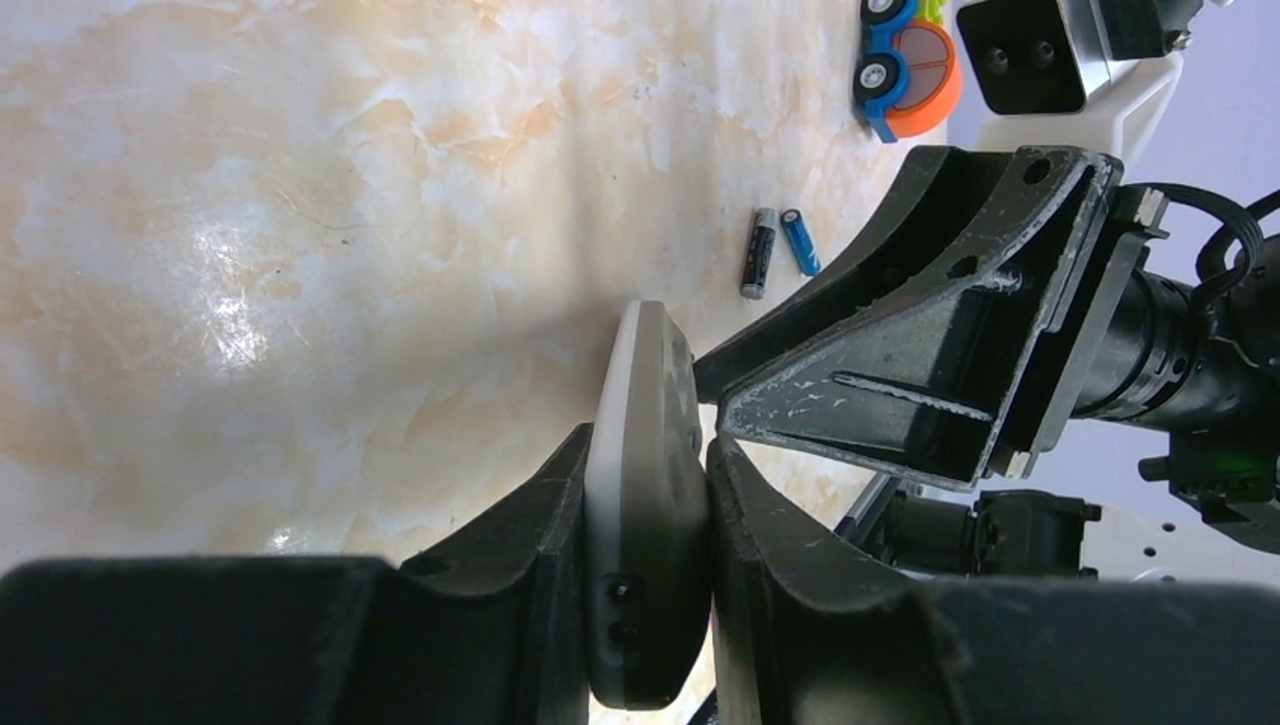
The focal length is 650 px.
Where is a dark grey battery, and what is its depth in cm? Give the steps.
Pixel: (766, 215)
Endpoints: (750, 299), (768, 209)
Apparent size = sqrt((768 - 750)^2 + (299 - 209)^2) = 92 px
Actual size ≈ 4.4 cm
Depth = focal length * actual size / apparent size = 650 * 4.4 / 92 = 31.1 cm
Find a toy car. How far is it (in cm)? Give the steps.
Pixel: (909, 82)
Endpoints: (856, 71), (960, 71)
Apparent size = 960 - 856 = 104 px
Actual size ≈ 6.1 cm
Depth = focal length * actual size / apparent size = 650 * 6.1 / 104 = 38.1 cm
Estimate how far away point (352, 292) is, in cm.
14.1
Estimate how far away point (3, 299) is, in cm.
9.5
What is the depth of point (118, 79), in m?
0.104
